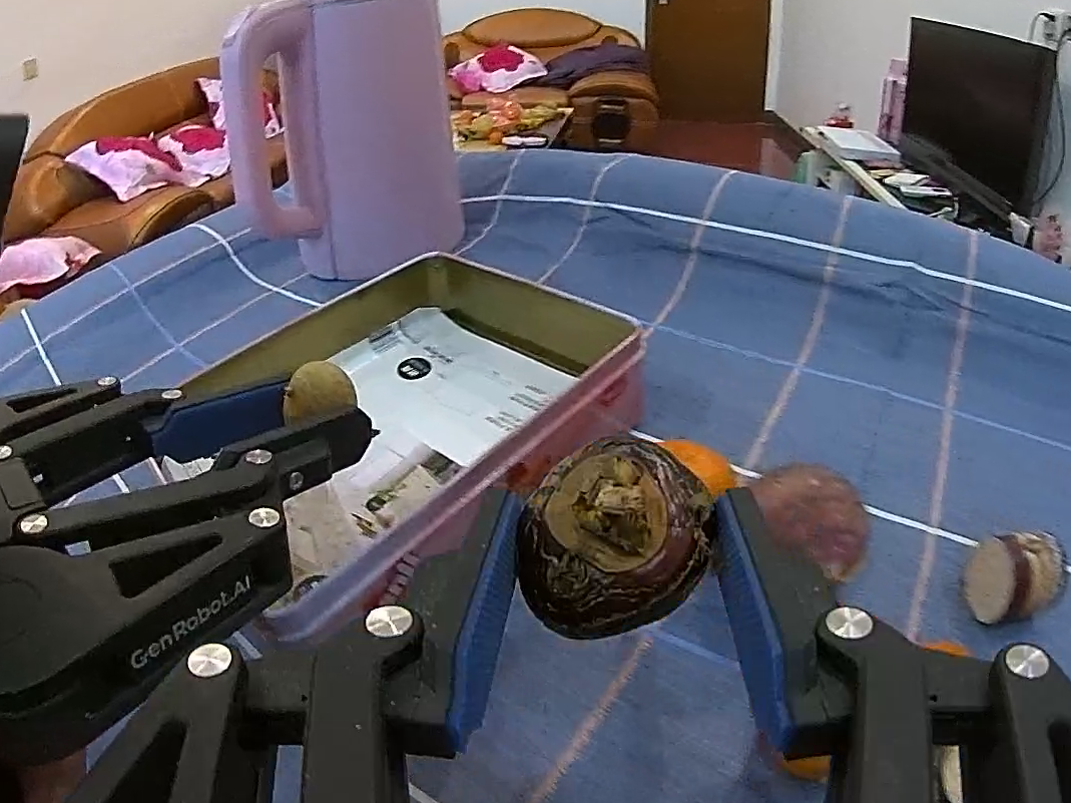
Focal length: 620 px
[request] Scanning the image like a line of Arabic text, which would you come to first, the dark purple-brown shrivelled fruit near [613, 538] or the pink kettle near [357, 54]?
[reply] The dark purple-brown shrivelled fruit.
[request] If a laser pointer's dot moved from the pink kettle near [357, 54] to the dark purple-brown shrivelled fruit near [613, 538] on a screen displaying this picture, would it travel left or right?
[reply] Right.
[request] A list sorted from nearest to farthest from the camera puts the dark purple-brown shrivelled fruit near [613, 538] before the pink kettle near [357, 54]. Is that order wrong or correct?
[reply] Correct.
